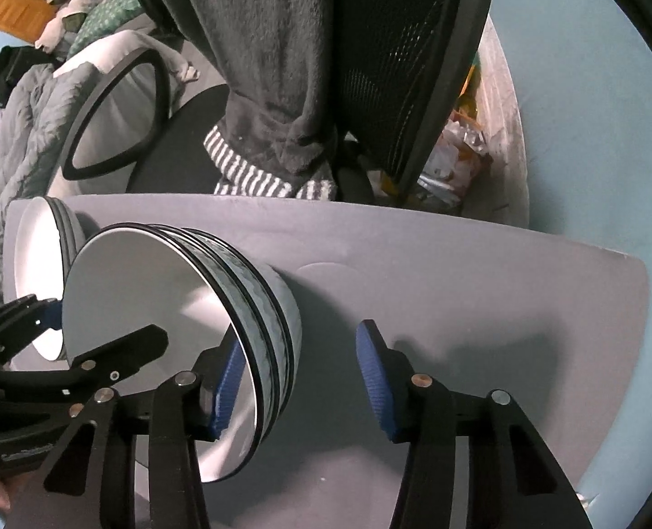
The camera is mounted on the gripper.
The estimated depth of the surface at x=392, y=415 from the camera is 6.8 cm.
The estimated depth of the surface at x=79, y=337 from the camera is 9.5 cm.
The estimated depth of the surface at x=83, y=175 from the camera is 35.7 cm.
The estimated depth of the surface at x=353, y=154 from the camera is 37.6 cm.
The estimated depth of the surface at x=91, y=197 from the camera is 20.0 cm.
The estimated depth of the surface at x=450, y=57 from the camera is 8.3 cm.
